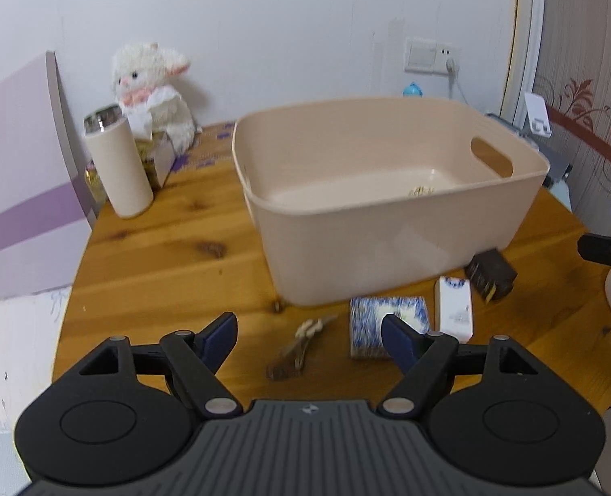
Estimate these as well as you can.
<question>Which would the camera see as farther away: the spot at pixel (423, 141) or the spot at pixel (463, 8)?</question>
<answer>The farther one is the spot at pixel (463, 8).</answer>
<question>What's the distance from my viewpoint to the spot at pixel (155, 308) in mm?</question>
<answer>266 mm.</answer>
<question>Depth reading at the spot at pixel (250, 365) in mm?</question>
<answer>The camera is 225 mm from the spot at pixel (250, 365).</answer>
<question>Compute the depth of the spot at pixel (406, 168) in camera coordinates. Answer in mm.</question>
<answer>396 mm.</answer>
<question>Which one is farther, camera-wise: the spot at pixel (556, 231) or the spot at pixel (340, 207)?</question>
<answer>I'd go with the spot at pixel (556, 231).</answer>
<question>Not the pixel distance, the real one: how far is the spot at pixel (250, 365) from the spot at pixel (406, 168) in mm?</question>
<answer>It's about 323 mm.</answer>
